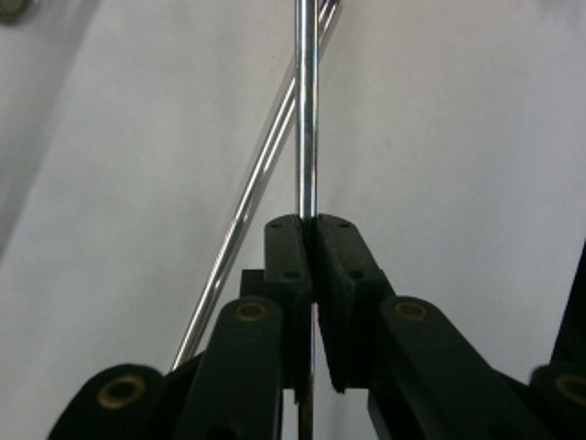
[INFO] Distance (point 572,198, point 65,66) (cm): 21
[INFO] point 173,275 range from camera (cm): 15
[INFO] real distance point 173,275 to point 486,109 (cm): 14
